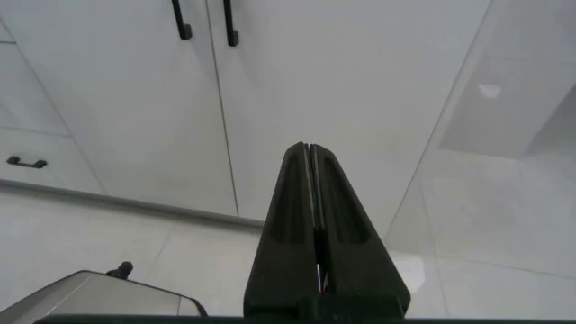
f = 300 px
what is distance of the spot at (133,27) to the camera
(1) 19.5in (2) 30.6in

1

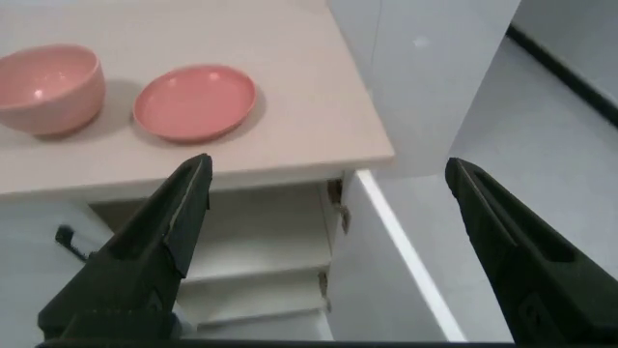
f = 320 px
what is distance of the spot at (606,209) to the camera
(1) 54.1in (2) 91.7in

1

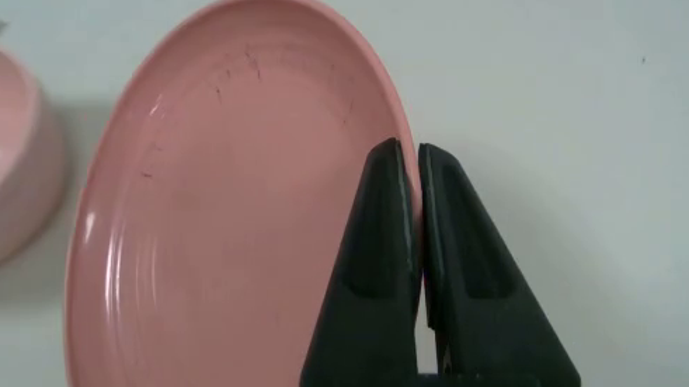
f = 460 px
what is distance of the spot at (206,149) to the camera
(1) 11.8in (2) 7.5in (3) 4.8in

2

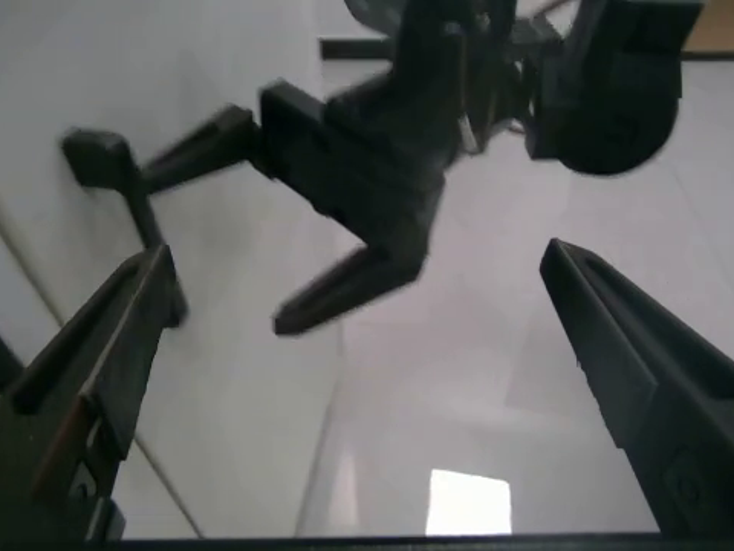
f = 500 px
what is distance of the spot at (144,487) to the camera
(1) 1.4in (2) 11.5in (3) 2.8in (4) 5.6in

2

